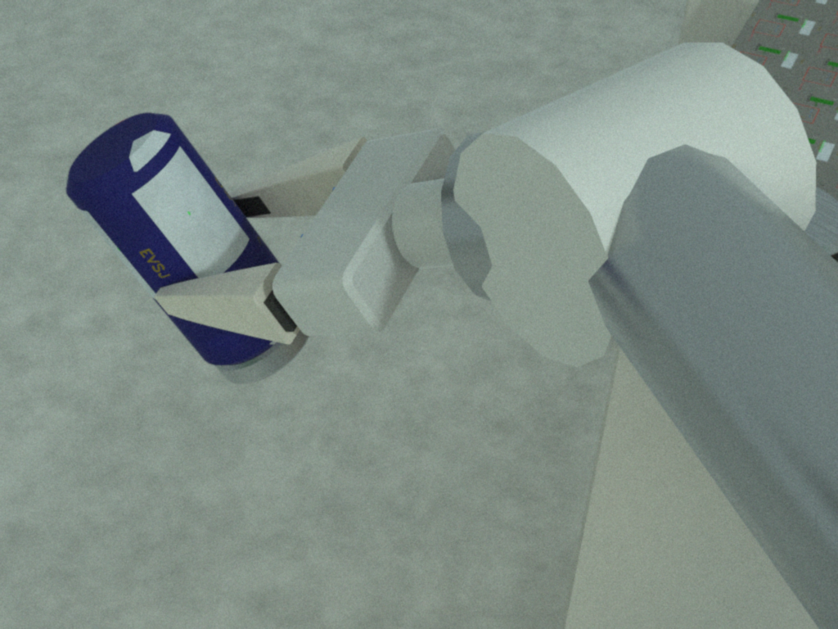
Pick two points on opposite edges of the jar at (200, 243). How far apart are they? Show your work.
Real span ≈ 6.5 cm
Opposite edges: (143, 287), (242, 213)
Apparent span = √((242 - 143)² + (287 - 213)²) = 124 px
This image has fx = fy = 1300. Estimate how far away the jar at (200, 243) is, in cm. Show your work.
Distance from the camera = focal length · real span / apparent span = 1300 · 6.5 / 124 = 68.1 cm
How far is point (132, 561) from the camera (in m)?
1.814
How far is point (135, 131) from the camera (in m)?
0.662
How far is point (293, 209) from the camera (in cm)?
69.5
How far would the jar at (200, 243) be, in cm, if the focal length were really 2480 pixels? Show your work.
Distance from the camera = focal length · real span / apparent span = 2480 · 6.5 / 124 = 130.0 cm
